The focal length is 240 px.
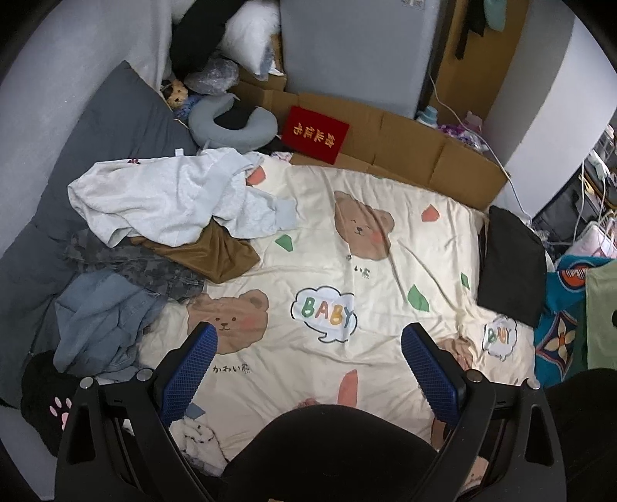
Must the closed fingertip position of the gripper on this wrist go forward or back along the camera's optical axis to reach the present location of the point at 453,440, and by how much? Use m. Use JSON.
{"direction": "back", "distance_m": 0.088}

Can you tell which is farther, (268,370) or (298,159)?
(298,159)

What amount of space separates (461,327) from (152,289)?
786 millimetres

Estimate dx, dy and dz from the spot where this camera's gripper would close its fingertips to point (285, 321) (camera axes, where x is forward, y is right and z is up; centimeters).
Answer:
(41.8, -5.4, -10.9)

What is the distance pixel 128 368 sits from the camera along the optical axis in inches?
17.04

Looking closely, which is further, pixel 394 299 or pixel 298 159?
pixel 298 159

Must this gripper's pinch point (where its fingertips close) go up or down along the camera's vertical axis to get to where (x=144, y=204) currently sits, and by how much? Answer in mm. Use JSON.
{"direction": "up", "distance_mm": 169}

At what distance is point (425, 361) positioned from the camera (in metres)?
0.09

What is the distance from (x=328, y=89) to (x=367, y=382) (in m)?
0.85

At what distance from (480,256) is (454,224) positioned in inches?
5.11

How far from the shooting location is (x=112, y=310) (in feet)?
1.45

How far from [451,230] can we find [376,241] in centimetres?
26.2

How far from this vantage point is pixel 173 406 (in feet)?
0.21

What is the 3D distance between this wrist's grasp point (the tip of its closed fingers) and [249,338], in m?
0.45

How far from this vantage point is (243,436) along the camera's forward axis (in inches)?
16.91

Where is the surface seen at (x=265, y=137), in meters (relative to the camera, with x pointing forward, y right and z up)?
(0.697, -0.138, 0.400)

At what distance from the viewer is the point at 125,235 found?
0.45 metres

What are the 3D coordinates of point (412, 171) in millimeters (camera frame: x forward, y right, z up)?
(715, 355, 299)

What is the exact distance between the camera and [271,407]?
46.6 centimetres

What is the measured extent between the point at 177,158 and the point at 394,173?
2.294 feet

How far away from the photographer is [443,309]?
0.54m

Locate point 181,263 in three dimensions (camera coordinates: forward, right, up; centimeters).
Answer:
(51.4, -30.4, -0.9)

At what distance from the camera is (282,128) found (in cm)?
78.1

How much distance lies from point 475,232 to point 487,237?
0.202 feet
